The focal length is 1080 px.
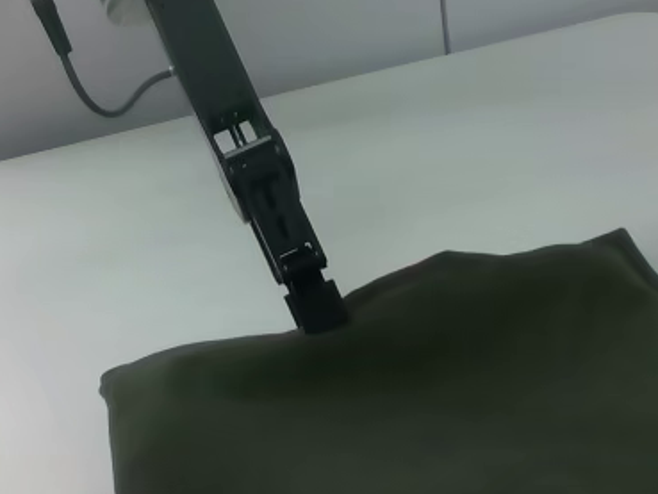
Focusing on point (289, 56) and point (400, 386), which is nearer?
point (400, 386)

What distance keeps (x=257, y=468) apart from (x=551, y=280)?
0.516 ft

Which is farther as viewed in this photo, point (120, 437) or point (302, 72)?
point (302, 72)

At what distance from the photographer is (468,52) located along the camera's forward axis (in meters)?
0.820

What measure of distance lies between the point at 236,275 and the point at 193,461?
15.3 cm

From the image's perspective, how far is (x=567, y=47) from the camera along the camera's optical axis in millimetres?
790

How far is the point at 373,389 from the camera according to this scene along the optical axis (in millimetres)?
428

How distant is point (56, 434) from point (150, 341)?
7.1cm

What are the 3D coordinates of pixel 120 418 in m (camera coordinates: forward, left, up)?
(0.446, 0.085, -0.070)

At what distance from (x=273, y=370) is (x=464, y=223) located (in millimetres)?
153

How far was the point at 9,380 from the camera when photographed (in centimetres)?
49.1

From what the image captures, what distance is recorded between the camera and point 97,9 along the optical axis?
76.0 centimetres

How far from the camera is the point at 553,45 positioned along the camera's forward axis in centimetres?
79.9

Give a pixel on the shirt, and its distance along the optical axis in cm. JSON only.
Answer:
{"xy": [501, 448], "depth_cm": 38.5}

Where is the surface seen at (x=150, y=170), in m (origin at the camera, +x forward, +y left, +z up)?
(0.699, 0.116, 0.050)

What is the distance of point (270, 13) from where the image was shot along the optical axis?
0.798 metres

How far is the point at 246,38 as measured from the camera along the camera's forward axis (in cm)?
80.2

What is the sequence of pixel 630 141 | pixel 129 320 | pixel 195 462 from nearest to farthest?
pixel 195 462, pixel 129 320, pixel 630 141
